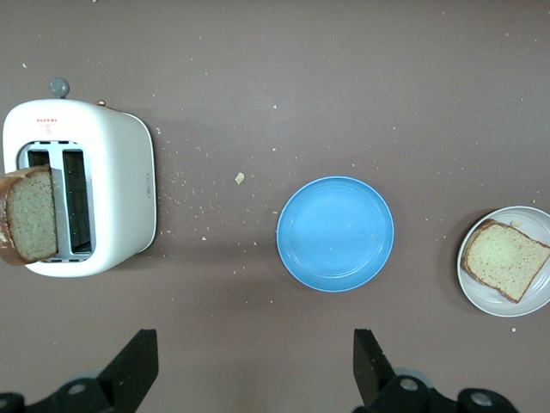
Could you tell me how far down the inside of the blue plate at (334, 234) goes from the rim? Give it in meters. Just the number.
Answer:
0.015
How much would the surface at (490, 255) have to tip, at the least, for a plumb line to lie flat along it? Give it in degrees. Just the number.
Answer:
87
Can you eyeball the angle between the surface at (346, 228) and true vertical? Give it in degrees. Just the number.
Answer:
89
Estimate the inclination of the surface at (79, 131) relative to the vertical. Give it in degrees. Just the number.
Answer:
86
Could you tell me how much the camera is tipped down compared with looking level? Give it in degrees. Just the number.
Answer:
83
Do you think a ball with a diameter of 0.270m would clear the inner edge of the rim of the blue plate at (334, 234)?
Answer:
no
